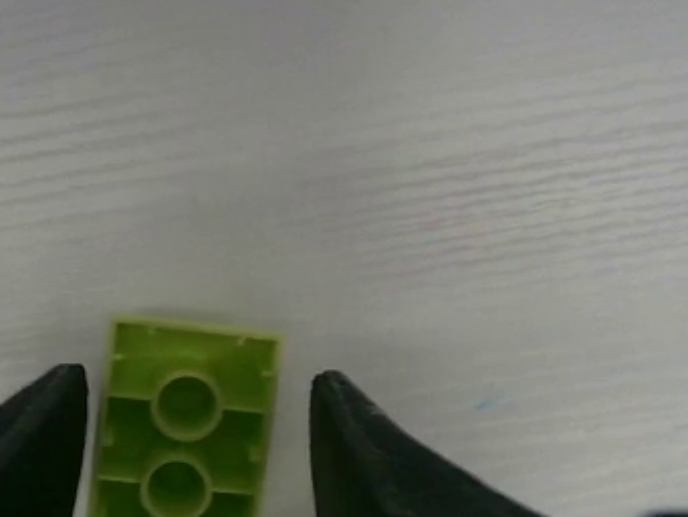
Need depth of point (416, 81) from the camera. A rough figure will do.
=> The depth is 162 mm.
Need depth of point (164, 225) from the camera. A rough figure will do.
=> The depth is 154 mm.
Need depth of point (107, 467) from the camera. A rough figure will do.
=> The depth is 138 mm.
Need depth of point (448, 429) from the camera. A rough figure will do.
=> The depth is 170 mm.
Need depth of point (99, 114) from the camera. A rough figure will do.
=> The depth is 150 mm.
